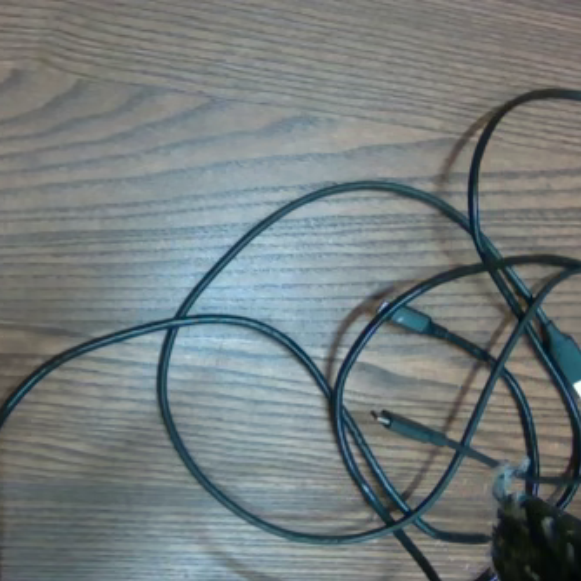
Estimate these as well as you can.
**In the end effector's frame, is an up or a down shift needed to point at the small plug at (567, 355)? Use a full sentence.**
In the tool frame, pointing straight at the small plug at (567, 355) requires the gripper to move down.

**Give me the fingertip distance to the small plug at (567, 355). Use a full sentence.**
The Euclidean distance from the gripper fingertips to the small plug at (567, 355) is 27.9 cm.

